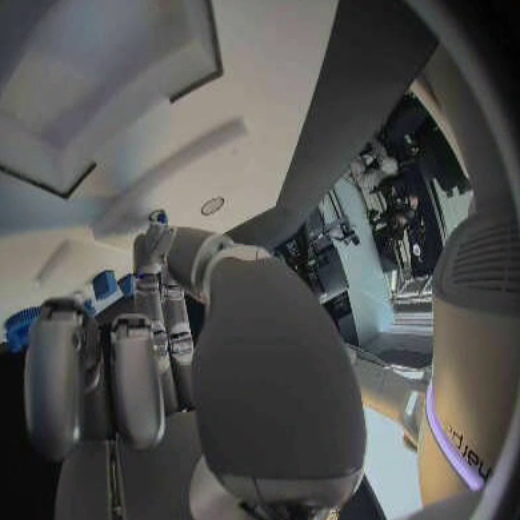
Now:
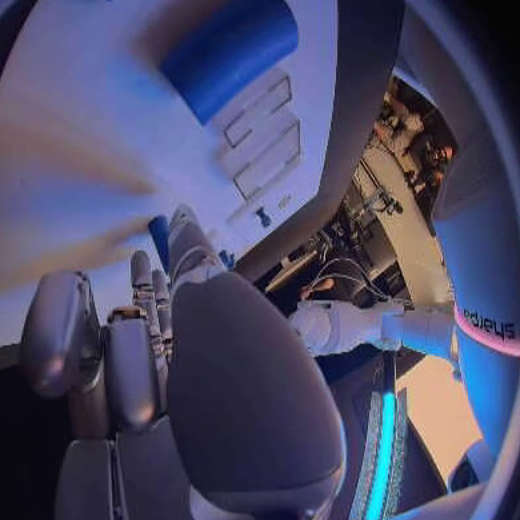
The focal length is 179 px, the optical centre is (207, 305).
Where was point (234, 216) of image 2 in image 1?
[100, 223]
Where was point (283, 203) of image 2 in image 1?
[212, 208]
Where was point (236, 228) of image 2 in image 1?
[119, 241]
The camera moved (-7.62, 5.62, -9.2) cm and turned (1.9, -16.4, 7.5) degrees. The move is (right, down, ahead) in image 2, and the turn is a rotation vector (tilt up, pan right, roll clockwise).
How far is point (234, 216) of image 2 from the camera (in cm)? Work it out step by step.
In image 1: (100, 223)
Lens distortion: too large to triangulate
Depth by eye ≈ 21.0 cm
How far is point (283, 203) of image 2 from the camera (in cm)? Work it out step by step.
In image 1: (212, 208)
Lens distortion: too large to triangulate
Depth by eye ≈ 24.2 cm
